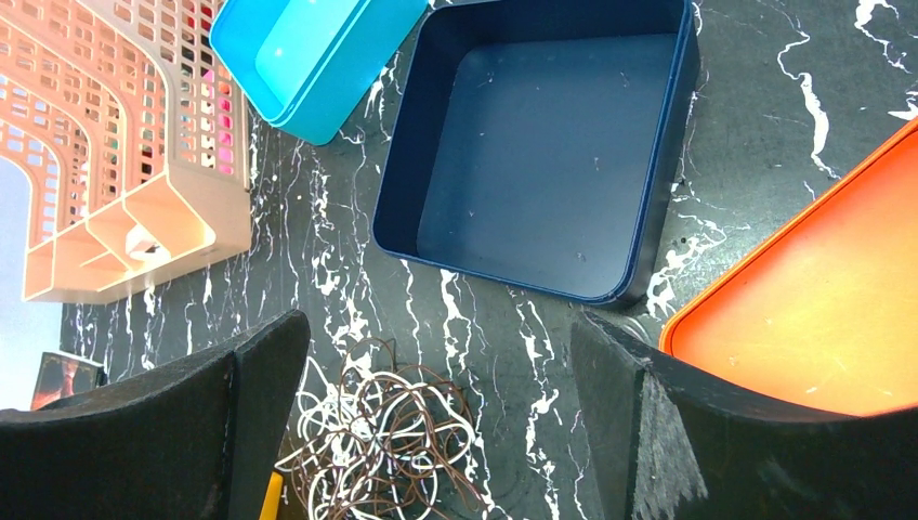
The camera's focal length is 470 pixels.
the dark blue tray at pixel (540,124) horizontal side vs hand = Right
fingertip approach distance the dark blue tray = 22 centimeters
